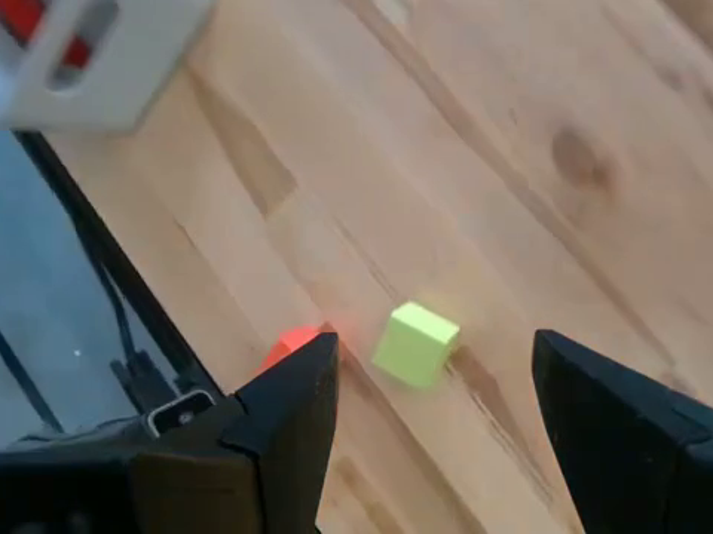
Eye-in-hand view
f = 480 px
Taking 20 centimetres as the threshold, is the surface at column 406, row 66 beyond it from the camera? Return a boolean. true
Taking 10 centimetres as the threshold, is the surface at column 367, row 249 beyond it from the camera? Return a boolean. true
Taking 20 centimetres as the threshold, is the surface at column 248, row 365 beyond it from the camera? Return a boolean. true
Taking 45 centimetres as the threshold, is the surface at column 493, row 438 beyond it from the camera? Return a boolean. false
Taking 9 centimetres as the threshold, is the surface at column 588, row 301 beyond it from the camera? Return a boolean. true
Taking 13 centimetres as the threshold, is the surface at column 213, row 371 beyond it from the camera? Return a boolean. true
